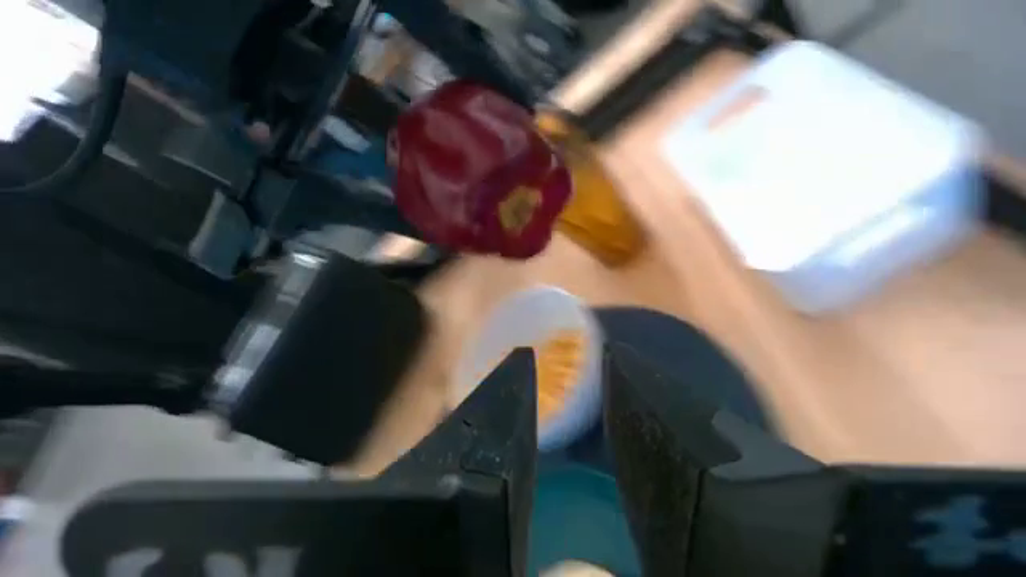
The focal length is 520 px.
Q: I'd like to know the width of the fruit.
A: 7.3 centimetres
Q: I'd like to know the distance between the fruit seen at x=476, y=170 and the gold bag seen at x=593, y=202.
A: 29.8 centimetres
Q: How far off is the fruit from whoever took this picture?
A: 18.7 centimetres
